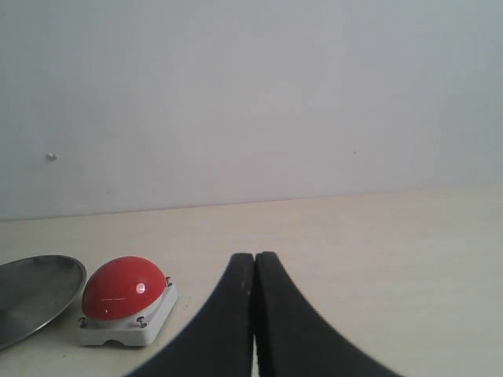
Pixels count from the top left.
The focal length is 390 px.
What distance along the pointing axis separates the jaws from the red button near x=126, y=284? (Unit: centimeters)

24.6

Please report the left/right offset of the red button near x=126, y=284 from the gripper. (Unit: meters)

0.129 to the left

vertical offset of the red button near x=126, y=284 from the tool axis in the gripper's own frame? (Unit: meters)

0.181 down

